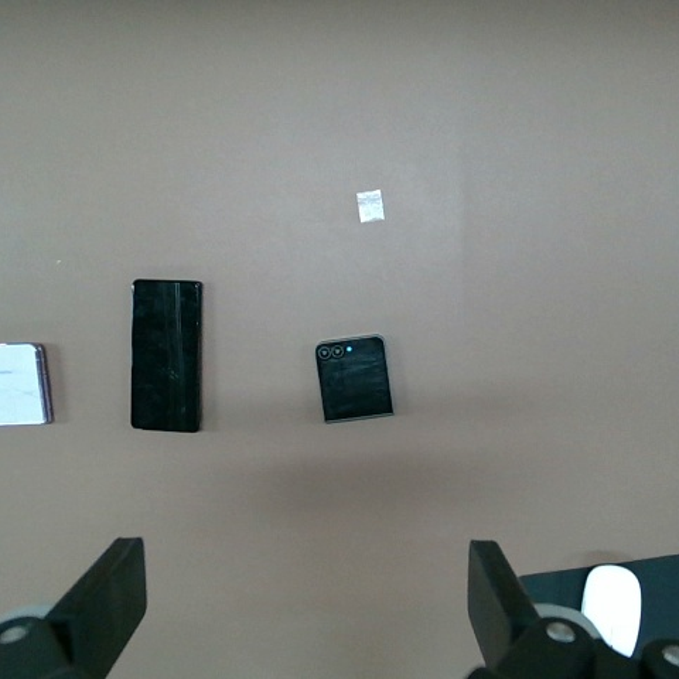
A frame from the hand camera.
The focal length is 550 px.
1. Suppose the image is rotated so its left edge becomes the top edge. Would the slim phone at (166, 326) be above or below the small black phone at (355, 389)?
above
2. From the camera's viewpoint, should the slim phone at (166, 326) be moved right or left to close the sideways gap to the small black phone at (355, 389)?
right
